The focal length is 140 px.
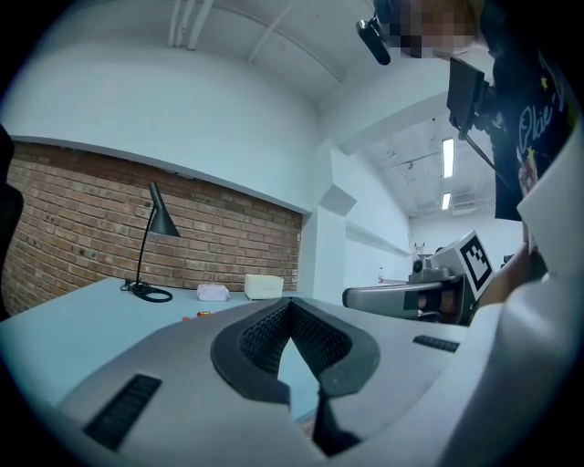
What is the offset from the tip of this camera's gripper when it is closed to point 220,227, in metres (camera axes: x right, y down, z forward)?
(-0.445, -0.070, 0.700)

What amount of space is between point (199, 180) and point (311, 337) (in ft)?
3.203

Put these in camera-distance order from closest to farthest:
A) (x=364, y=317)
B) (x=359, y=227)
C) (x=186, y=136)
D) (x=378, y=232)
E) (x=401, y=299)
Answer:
1. (x=364, y=317)
2. (x=401, y=299)
3. (x=186, y=136)
4. (x=359, y=227)
5. (x=378, y=232)

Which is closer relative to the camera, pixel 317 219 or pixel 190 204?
pixel 190 204

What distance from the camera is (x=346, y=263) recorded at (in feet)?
5.183

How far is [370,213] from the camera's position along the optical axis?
6.174ft

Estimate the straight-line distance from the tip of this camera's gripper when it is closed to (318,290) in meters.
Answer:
0.977

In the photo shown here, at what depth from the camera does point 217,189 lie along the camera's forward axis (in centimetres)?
82.1

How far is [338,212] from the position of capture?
124.4 cm

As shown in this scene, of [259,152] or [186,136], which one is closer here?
[186,136]

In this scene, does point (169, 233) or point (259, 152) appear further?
point (259, 152)

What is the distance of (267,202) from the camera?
1041 millimetres

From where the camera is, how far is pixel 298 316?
0.094m

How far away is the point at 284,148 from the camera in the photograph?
1.039 metres

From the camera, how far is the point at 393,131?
2.917ft

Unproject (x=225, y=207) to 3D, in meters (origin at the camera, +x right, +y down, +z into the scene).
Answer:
(-0.418, -0.148, 0.844)

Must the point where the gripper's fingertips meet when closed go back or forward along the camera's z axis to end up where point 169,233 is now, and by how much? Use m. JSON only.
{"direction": "forward", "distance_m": 0.351}

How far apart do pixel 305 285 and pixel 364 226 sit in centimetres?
119.9

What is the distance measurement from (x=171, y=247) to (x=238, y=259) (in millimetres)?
410

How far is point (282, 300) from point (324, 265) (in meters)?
1.011

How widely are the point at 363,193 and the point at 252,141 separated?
1.682 metres

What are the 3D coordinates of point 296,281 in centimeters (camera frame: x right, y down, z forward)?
(5.0, 42.9, 110.8)

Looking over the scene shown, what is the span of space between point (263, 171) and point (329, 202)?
1.951 ft

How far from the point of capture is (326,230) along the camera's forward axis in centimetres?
111.7

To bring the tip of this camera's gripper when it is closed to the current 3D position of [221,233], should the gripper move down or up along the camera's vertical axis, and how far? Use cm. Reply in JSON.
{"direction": "up", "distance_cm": 3.5}

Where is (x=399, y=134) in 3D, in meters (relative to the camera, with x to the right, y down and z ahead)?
(1.863, -1.638, 1.698)

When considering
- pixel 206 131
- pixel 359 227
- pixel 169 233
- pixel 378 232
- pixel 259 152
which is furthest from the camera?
pixel 378 232
